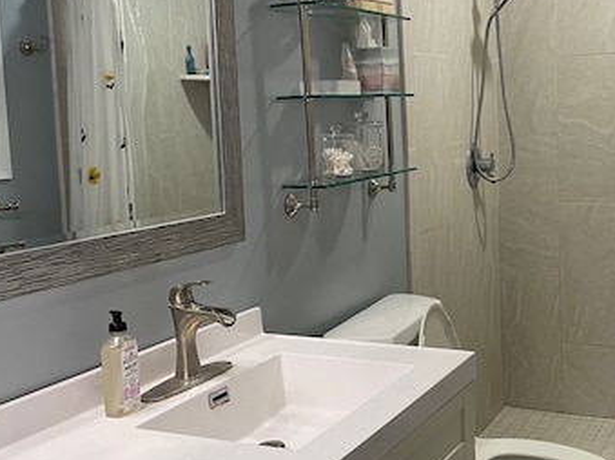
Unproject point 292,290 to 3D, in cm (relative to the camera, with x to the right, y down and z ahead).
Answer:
(-3, 15, 227)

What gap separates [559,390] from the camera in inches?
144

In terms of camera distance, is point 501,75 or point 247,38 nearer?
point 247,38

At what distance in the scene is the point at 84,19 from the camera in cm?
168

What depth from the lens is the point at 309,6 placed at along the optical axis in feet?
7.13

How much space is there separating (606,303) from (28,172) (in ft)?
8.43

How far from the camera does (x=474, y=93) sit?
3.39 meters

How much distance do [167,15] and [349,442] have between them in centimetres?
95

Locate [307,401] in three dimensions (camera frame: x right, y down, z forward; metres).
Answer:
(0.00, 0.36, 1.89)

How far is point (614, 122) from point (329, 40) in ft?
4.91

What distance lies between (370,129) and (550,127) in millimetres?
1297

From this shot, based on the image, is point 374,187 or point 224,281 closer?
point 224,281

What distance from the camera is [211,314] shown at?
1.77 meters

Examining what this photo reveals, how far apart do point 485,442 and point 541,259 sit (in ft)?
3.73

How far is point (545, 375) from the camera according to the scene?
3671mm

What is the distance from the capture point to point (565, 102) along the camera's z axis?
3.46 meters

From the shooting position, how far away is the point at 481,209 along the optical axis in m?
3.48

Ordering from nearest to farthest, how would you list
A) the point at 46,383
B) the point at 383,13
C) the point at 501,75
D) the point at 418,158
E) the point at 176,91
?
1. the point at 46,383
2. the point at 176,91
3. the point at 383,13
4. the point at 418,158
5. the point at 501,75

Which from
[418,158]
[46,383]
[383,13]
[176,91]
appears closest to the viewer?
[46,383]

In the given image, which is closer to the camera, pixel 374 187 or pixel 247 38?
pixel 247 38

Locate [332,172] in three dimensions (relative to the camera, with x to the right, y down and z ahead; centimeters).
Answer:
(7, -15, 234)

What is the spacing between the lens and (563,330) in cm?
361

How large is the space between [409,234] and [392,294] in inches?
8.6
